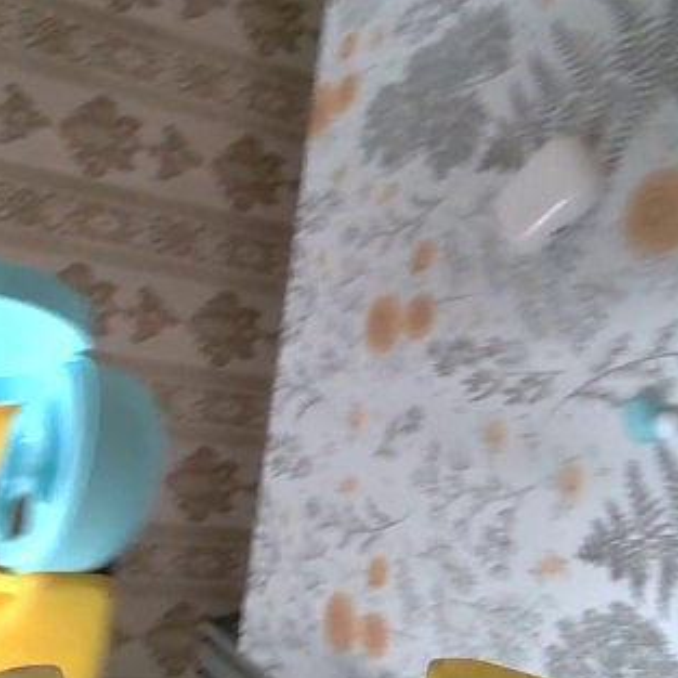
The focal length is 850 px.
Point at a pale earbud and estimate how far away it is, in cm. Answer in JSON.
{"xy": [546, 193], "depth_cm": 41.7}
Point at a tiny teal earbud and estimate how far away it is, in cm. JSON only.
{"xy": [642, 419], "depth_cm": 37.3}
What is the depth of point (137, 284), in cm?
73.1
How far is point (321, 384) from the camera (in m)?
0.635
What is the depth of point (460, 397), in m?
0.489
